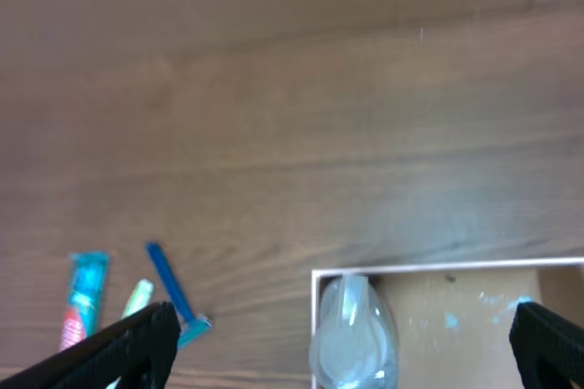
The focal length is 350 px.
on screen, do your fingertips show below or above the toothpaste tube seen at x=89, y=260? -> Below.
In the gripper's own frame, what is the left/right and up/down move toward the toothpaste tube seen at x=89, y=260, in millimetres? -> 280 mm left and 157 mm down.
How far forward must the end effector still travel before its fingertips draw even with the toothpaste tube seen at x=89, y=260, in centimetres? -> 24.6 cm.
